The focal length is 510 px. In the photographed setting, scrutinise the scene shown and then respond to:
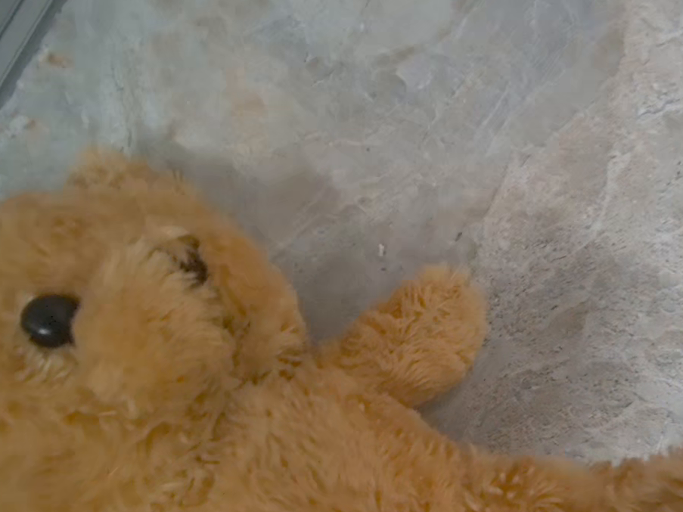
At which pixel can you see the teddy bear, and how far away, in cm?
[324,503], 13.8 cm

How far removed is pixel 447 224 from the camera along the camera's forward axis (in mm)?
239

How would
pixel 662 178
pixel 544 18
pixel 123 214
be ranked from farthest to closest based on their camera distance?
1. pixel 544 18
2. pixel 662 178
3. pixel 123 214

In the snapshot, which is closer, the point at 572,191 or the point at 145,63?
the point at 572,191

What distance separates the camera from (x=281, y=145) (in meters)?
0.253

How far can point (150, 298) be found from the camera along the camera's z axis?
143 mm

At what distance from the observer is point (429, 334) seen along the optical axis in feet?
0.613

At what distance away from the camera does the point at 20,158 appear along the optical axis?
26.3 centimetres

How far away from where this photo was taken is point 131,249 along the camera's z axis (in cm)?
14.7

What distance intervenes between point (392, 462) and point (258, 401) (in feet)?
0.143

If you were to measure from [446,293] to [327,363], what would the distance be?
0.170 feet

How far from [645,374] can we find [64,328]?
22.8 centimetres

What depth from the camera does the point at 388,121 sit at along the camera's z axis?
0.825 ft

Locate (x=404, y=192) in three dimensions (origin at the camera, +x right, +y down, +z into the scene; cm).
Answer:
(3.1, -2.6, 24.4)

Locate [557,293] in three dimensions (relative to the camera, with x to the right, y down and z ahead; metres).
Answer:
(0.103, 0.017, 0.227)

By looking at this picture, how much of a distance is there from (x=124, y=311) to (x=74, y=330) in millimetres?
13

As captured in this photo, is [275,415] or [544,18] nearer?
[275,415]

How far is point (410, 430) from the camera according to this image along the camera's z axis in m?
0.156
